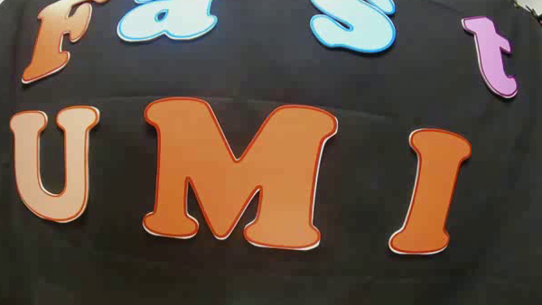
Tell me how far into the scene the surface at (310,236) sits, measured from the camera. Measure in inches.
20.0 in.
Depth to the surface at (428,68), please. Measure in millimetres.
532 mm.
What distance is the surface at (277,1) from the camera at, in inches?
20.8 in.
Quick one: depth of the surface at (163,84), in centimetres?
50.9 cm.
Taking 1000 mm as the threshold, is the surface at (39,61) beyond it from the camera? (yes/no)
No.
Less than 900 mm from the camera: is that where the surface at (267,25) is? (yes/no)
Yes.
